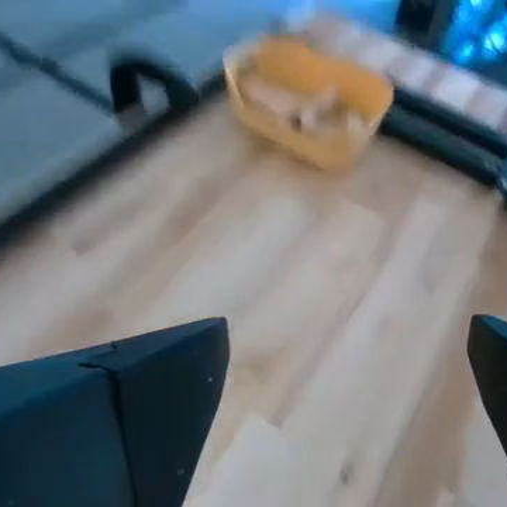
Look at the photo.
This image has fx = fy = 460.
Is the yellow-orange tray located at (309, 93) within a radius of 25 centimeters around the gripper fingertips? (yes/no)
no
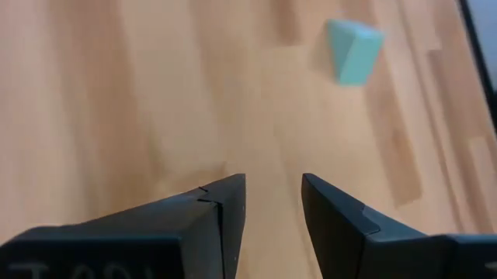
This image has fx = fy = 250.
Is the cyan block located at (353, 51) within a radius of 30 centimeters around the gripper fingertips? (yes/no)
yes
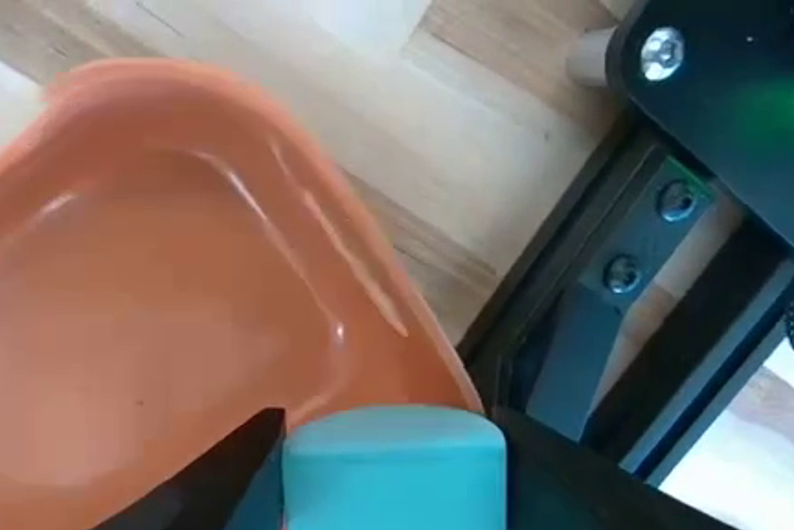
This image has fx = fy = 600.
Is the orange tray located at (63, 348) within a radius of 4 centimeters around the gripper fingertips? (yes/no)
no
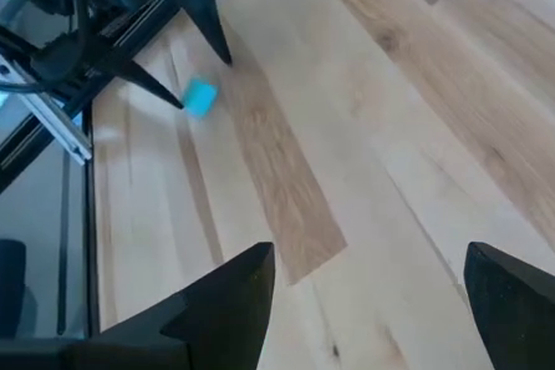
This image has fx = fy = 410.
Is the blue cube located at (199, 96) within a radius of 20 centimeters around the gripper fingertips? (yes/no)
no
